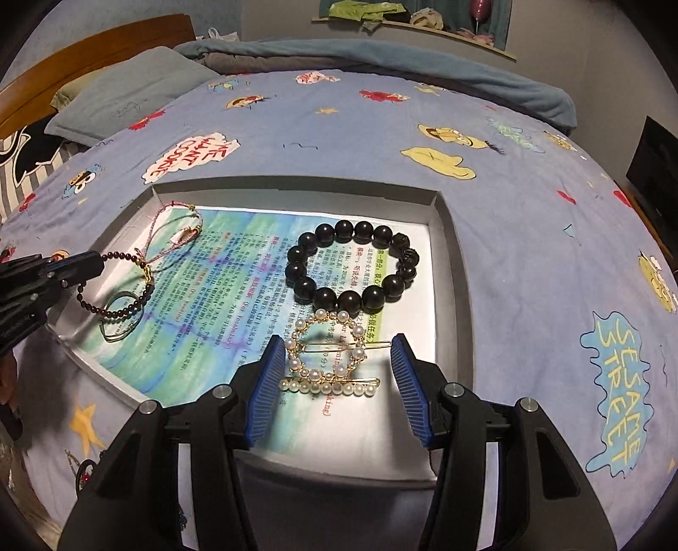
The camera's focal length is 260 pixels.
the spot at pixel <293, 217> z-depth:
21.7 cm
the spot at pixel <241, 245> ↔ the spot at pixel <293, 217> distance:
5.0 cm
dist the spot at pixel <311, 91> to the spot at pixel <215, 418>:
71.2 cm
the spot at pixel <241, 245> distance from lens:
19.9 cm
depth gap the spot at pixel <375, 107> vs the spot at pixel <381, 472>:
36.1 cm
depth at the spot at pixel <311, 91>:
54.6 cm
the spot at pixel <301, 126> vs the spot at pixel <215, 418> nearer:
the spot at pixel <215, 418>
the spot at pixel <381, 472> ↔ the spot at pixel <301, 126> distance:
44.4 cm
